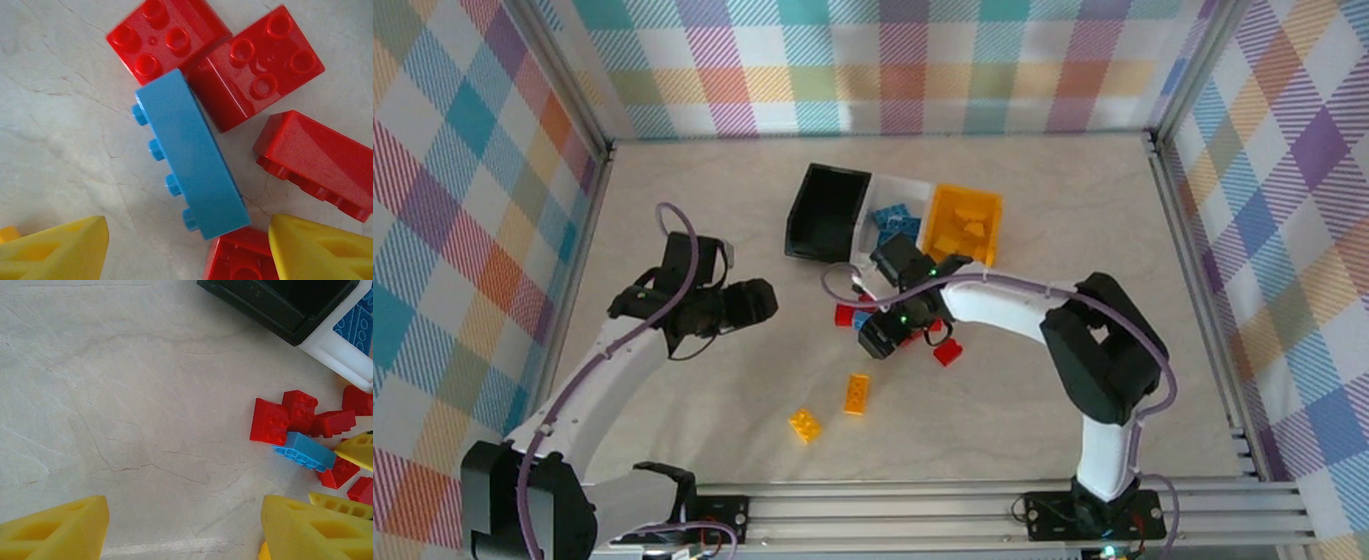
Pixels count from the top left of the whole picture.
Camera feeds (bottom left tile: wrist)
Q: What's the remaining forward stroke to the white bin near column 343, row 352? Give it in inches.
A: 6.9 inches.
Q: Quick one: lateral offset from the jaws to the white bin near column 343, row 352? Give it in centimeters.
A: Right: 16.8 centimeters.
